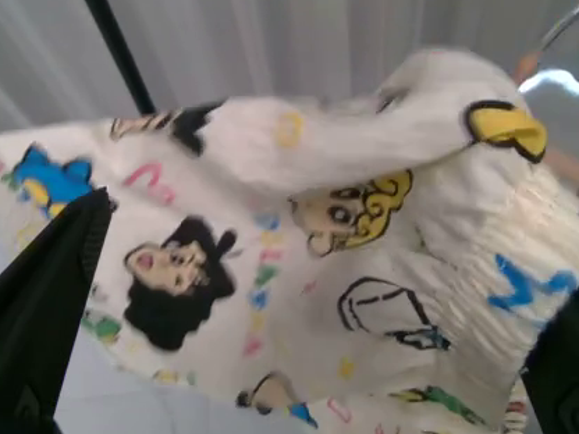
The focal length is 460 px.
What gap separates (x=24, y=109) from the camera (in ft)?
4.48

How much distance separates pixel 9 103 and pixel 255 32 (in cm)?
80.1

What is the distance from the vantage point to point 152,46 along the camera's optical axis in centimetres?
130.3

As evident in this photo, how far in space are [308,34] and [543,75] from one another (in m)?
0.86

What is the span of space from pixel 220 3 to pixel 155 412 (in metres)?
1.12

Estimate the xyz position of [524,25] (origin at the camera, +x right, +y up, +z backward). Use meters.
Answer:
(0.703, 0.578, -1.426)

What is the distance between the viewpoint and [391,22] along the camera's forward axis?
4.377 ft

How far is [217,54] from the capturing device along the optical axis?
4.448ft

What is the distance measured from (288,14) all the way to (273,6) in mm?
56

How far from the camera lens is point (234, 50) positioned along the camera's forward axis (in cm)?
135.5

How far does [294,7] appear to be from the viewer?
1.26 m

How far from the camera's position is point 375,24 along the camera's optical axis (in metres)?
1.35

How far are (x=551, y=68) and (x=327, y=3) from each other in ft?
2.86

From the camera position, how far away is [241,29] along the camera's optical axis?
1293mm

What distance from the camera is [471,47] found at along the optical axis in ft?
4.65

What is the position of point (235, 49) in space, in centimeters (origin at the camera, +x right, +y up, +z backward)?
(-16.3, 50.7, -135.1)

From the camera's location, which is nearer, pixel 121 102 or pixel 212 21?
pixel 212 21

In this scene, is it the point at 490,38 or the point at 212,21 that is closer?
the point at 212,21

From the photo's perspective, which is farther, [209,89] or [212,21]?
[209,89]

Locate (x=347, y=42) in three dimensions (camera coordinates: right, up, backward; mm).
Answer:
(173, 530, -1390)

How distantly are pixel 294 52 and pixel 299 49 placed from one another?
1.9 cm
